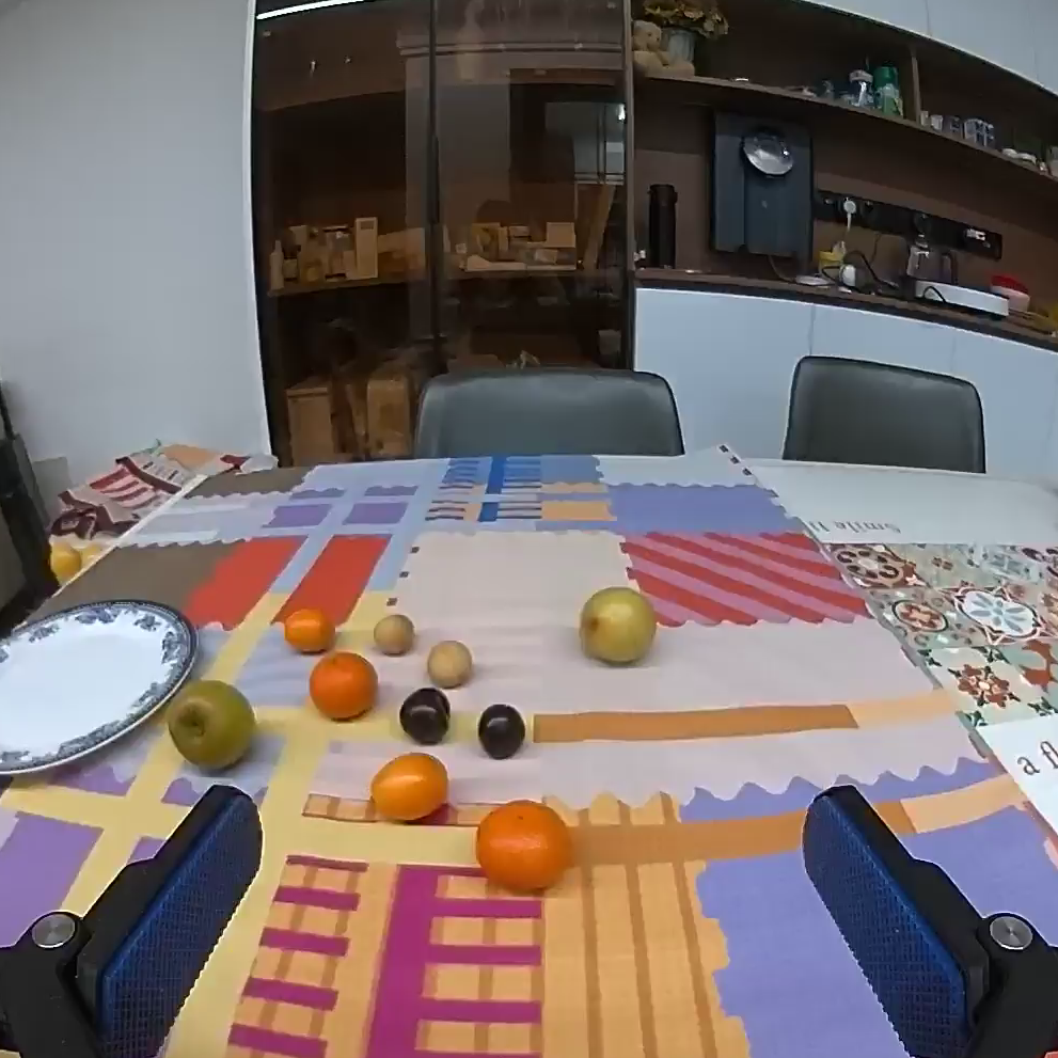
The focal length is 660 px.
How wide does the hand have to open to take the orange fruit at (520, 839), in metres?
roughly 0.039 m

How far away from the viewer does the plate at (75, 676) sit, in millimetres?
Roughly 389 mm.

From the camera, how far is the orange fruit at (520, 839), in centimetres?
Approximately 25.4 cm.

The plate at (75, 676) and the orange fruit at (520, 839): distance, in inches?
Best guess: 13.9 in.

